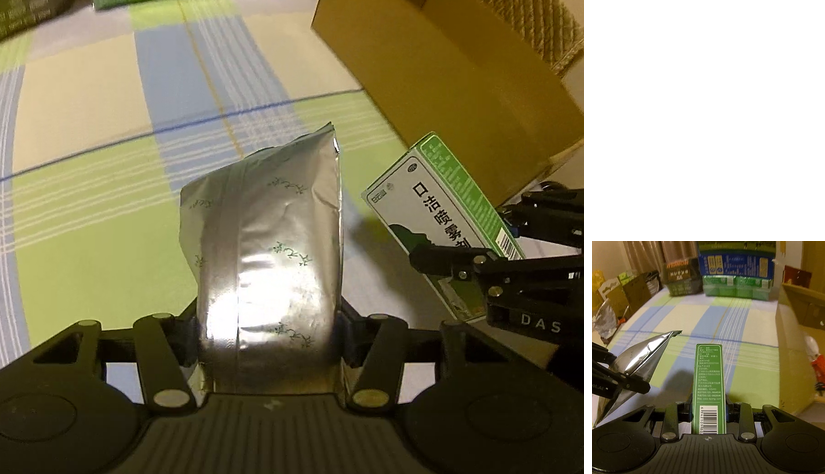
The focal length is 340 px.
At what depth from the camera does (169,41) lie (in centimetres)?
33.6

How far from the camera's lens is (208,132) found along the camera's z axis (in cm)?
29.6

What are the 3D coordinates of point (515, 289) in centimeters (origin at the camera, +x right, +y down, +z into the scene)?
(10.2, 2.5, 13.0)

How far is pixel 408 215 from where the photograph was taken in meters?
0.195

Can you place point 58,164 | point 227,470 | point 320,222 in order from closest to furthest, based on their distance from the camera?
point 227,470, point 320,222, point 58,164

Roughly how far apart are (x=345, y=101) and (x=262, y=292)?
29.6 centimetres

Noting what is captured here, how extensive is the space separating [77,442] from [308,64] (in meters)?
0.410

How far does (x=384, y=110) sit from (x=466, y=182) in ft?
0.702

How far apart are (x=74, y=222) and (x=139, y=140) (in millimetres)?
96

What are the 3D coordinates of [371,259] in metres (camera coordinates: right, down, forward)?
(0.066, 0.019, 0.278)

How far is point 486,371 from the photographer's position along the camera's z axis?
2.55 inches

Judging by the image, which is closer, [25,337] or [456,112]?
[25,337]

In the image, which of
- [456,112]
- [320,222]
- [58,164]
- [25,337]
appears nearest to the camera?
[320,222]

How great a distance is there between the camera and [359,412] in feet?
0.198

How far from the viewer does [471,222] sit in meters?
0.168

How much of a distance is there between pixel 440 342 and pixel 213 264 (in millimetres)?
86

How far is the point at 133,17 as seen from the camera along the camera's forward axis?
0.343 m

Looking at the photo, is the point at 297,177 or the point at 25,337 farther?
the point at 25,337

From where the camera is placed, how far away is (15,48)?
28.1cm

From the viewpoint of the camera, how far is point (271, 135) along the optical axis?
312 millimetres

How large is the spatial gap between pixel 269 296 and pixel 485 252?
11.5 cm

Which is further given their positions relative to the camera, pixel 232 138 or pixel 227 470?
pixel 232 138

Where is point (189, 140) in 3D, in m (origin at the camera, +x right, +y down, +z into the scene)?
(-0.092, -0.087, 0.288)
